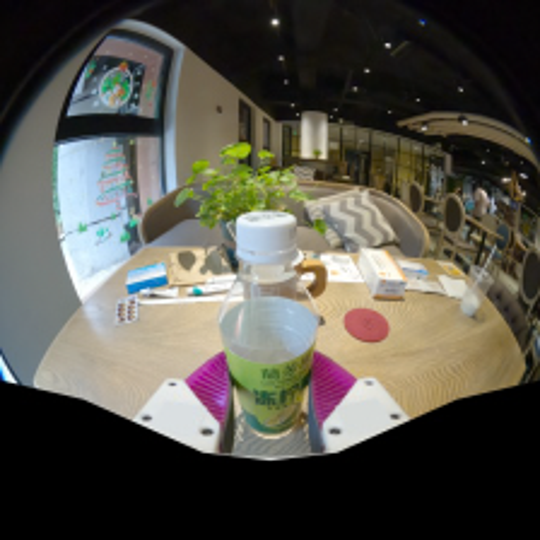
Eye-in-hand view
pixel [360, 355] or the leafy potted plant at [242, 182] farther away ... the leafy potted plant at [242, 182]
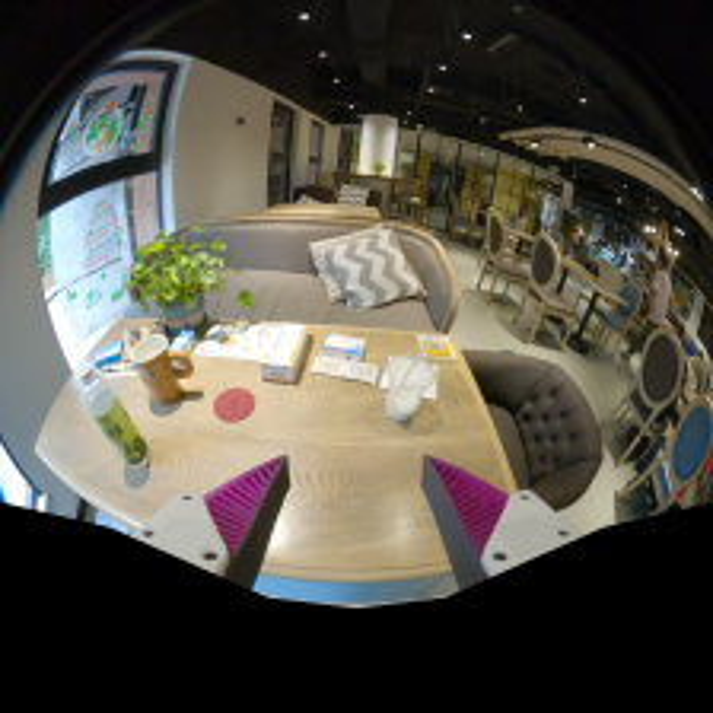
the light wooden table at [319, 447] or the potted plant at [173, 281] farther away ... the potted plant
